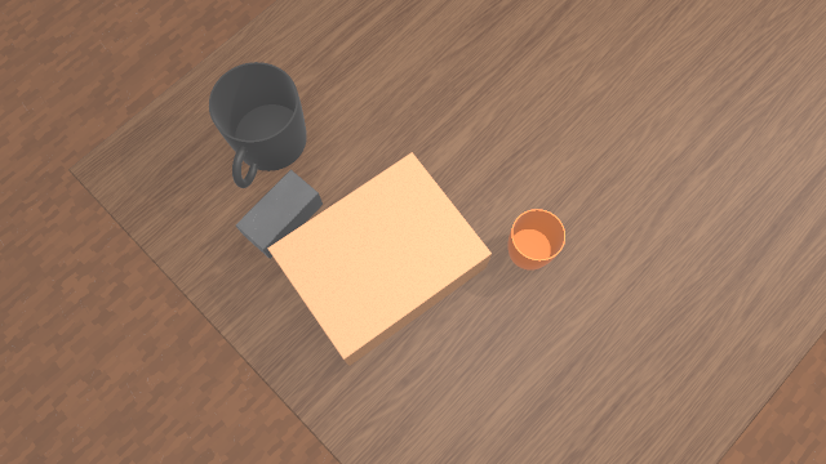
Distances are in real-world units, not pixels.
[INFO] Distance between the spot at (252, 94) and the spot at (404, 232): 264 mm
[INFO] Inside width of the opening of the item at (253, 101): 95 mm
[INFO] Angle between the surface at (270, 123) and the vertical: 90 degrees
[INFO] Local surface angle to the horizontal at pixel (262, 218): 0 degrees
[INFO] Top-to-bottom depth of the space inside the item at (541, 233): 57 mm
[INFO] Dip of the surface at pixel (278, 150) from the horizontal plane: 87 degrees
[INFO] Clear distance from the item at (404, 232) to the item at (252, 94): 85 mm
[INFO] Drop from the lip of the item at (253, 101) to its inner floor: 88 mm
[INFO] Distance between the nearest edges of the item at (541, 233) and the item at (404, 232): 27 mm
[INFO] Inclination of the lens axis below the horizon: 73 degrees
